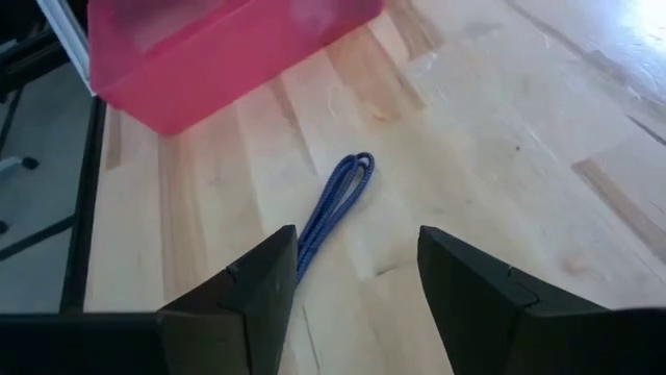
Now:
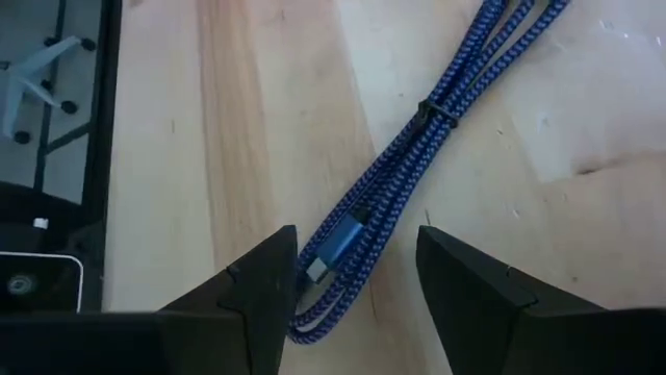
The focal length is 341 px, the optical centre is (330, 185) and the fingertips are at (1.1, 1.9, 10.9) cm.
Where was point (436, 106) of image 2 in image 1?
[302, 243]
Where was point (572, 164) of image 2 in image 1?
[373, 269]
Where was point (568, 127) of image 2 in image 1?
[371, 249]
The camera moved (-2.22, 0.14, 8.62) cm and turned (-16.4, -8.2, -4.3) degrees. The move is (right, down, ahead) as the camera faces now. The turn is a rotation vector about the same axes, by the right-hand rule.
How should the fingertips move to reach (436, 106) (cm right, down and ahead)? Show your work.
In image 1: (302, 243)
Lens distortion: small
With the camera's turn undone = (302, 243) rotated by (16.4, 8.2, 4.3) degrees = (351, 144)
Shift in x = 351 − 436 = -85 px
Pixels from centre = 351 − 330 = 21 px
Depth = (focal length × move right − pixels from centre × move ahead) / shift = (341 × (-2.22) − 21 × 8.62) / (-85) = (-757.02 − 181.02) / (-85) = -938.04 / (-85) = 11.0 cm
Right of the camera = (x − centre x) × depth / focal length = (436 − 330) × 11.0 / 341 = 3.4 cm
Down from the camera = (y − centre y) × depth / focal length = (106 − 185) × 11.0 / 341 = -2.5 cm
From the fingertips = (right, down, depth) − fingertips = (3.4, -2.5, 11.0) − (1.1, 1.9, 10.9) = (2.3, -4.4, 0.1) cm
Would the fingertips close on that exact spot? no
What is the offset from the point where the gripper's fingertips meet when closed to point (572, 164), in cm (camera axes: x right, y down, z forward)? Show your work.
In image 1: (373, 269)
Lens distortion: small
With the camera's turn undone = (373, 269) rotated by (16.4, 8.2, 4.3) degrees = (419, 175)
Shift in x = 419 − 572 = -153 px
Pixels from centre = 419 − 330 = 89 px
Depth = (focal length × move right − pixels from centre × move ahead) / shift = (341 × (-2.22) − 89 × 8.62) / (-153) = (-757.02 − 767.18) / (-153) = -1524.2 / (-153) = 10.0 cm
Right of the camera ≈ 7.3 cm
Down from the camera ≈ -0.6 cm
From the fingertips = (right, down, depth) − fingertips = (7.3, -0.6, 10.0) − (1.1, 1.9, 10.9) = (6.2, -2.5, -0.9) cm
Would the fingertips close on that exact spot? no
